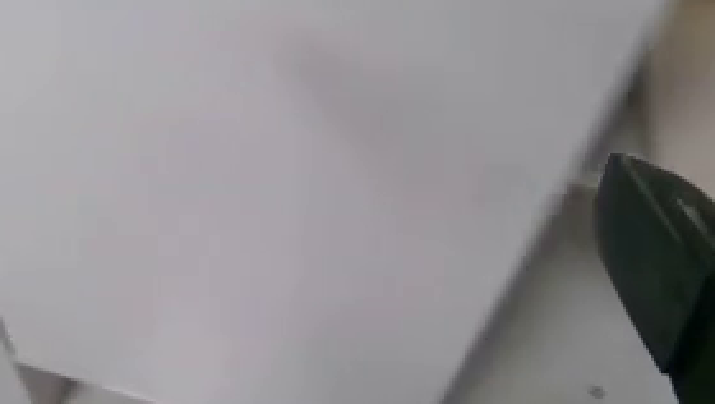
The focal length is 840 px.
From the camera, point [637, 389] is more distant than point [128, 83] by 0.280 metres.
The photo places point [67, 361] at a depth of 0.518 metres.
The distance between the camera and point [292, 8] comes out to 0.262 metres.
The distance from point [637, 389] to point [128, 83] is 0.421 metres.
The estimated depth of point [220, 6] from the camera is 0.266 metres.
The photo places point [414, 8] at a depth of 0.255 metres.
